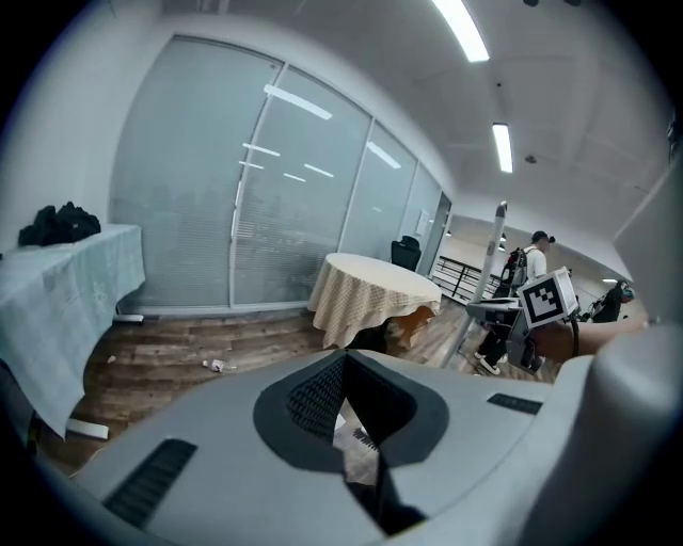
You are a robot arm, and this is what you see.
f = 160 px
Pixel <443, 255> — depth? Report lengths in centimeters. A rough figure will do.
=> 421 cm
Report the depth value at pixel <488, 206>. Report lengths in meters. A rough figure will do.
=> 2.88 m
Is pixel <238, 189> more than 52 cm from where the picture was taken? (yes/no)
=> yes
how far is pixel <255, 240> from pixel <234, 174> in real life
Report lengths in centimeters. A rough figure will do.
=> 57 cm
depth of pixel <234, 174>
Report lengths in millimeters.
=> 1001 mm
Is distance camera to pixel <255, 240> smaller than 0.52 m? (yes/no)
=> no
